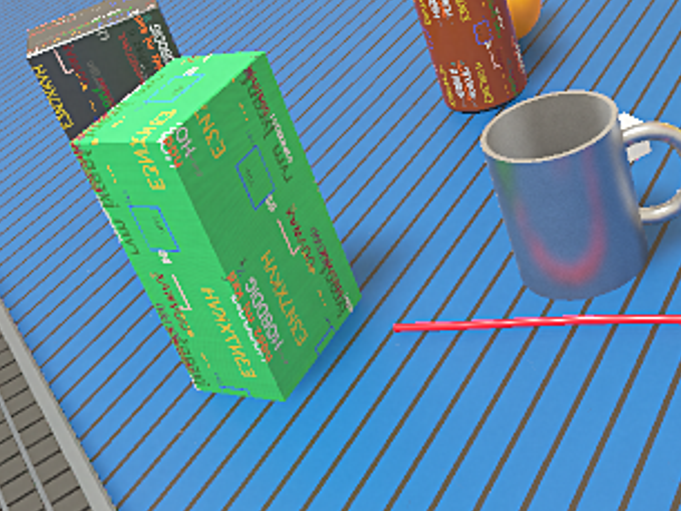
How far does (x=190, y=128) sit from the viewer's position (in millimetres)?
512

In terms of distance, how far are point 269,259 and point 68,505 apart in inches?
6.14

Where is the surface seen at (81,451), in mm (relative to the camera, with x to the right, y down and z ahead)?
(-137, 104, 585)

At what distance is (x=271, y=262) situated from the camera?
567mm

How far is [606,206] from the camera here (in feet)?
1.773

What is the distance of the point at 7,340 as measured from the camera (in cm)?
71.0

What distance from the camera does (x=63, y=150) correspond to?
3.284 ft

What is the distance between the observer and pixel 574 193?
532 millimetres

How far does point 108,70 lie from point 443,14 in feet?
0.777

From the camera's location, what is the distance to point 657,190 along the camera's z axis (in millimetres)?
628

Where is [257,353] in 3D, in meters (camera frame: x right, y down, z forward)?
(-0.043, 0.051, 0.566)

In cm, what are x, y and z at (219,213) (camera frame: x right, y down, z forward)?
(-5.9, -2.1, 53.2)

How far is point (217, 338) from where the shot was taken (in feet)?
1.887

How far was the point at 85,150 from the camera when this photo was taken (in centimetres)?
53.0
